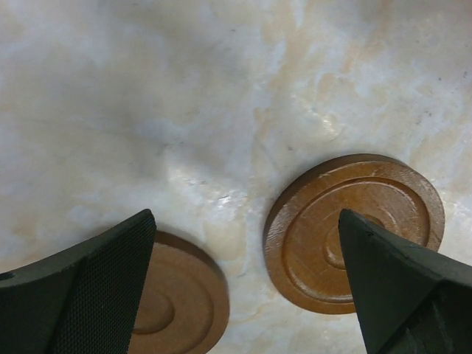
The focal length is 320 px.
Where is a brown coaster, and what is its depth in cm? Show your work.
Position in the image: (366, 184)
Edges: (274, 283), (420, 175)
Size in pixels = √((420 - 274)² + (283 - 175)²) = 182 px
True size ≈ 10.4 cm
Depth = focal length × true size / size in pixels = 320 × 10.4 / 182 = 18.3 cm
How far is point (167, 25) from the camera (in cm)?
14.1
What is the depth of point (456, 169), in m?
0.187
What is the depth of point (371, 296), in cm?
11.1
